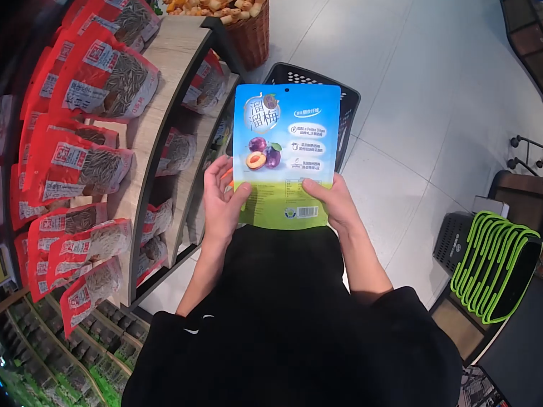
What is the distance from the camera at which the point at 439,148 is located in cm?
119.2

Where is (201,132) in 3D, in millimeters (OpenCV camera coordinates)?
(-293, -294, 848)

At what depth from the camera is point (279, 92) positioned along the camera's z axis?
1.093 feet

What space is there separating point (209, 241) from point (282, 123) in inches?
8.45

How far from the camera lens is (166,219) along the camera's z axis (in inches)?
33.62

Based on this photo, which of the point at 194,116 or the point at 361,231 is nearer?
the point at 361,231

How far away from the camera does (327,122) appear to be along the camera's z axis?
12.95 inches

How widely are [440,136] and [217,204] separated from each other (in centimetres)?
158.0

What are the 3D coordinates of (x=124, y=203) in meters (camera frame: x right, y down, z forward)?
(-0.432, -0.005, 0.542)

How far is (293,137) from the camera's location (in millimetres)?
329

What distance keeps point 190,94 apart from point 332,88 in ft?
1.788

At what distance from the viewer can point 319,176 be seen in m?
0.350

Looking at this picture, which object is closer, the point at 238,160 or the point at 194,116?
the point at 238,160

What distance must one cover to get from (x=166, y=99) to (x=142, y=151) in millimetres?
152

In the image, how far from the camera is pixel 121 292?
586mm

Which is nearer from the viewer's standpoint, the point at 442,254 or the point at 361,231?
the point at 361,231

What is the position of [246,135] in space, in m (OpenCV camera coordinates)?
(-0.041, -0.111, 0.350)

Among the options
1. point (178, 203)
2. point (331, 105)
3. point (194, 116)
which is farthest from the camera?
point (178, 203)

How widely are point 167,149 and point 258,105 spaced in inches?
19.39

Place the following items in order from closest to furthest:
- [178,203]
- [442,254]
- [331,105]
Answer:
[331,105] → [178,203] → [442,254]

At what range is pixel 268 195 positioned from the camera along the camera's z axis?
350 mm

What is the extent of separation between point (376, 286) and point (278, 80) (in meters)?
0.885

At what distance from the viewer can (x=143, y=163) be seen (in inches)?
20.48
